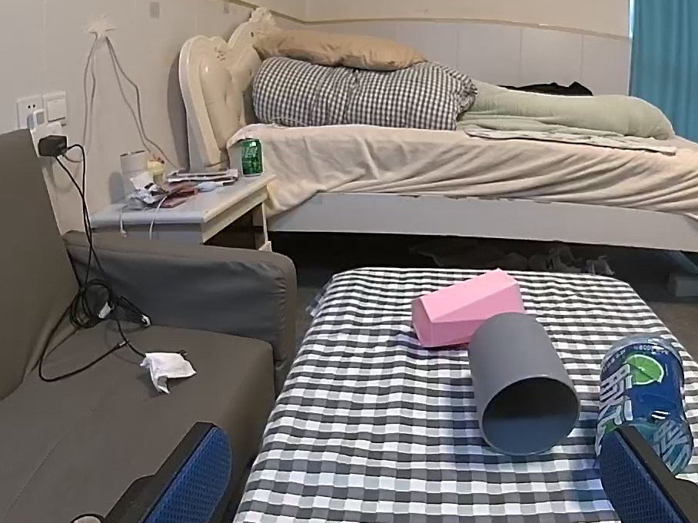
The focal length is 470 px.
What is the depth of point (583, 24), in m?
2.498
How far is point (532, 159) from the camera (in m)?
1.445
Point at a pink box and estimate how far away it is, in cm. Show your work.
Location: (446, 316)
Edges: (414, 330), (519, 291)
Size in pixels = √((519 − 414)² + (330 − 291)²) = 112 px
Real size ≈ 10.6 cm
Distance = focal length × real size ÷ size in pixels = 470 × 10.6 ÷ 112 = 44.5 cm
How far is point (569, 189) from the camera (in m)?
1.464
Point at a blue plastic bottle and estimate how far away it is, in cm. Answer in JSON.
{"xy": [643, 369], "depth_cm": 30.5}
